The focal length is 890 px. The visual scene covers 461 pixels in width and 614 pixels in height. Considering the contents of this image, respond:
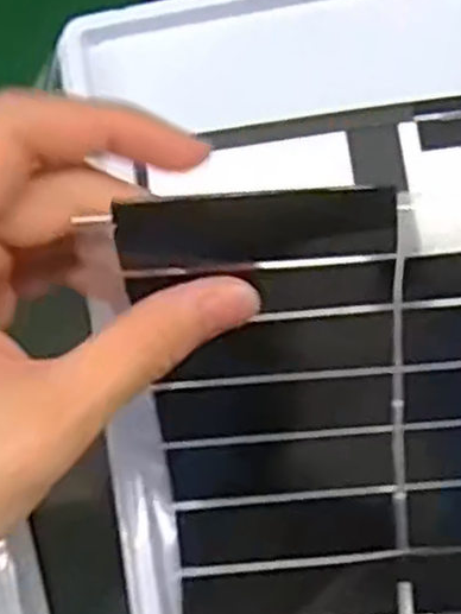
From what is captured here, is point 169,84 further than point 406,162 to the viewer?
Yes

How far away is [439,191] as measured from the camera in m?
0.316

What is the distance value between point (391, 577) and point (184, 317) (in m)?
0.121

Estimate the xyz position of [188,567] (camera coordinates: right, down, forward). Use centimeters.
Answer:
(-1.3, 8.1, 28.5)

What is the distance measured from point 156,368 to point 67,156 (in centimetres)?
5.6

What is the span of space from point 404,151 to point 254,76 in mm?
86

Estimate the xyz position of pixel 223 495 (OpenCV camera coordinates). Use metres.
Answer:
(-0.002, 0.058, 0.281)

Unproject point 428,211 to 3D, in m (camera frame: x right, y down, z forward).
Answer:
(0.071, -0.034, 0.314)

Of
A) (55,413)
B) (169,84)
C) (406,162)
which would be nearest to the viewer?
(55,413)

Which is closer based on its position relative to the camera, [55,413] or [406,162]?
[55,413]

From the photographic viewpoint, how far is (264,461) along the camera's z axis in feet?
0.924

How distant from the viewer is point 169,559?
28.7 centimetres

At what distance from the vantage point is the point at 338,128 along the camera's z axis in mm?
324

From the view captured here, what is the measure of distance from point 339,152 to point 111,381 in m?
0.144

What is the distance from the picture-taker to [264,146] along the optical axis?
31.8cm

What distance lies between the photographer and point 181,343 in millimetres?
226

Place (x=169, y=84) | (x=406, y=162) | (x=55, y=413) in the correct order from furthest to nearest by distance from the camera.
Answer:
(x=169, y=84), (x=406, y=162), (x=55, y=413)

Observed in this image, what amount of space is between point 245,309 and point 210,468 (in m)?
0.071

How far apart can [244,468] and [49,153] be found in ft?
0.389

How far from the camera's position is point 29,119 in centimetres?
20.8

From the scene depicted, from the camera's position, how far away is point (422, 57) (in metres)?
0.378

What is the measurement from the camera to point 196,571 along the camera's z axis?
0.285 metres
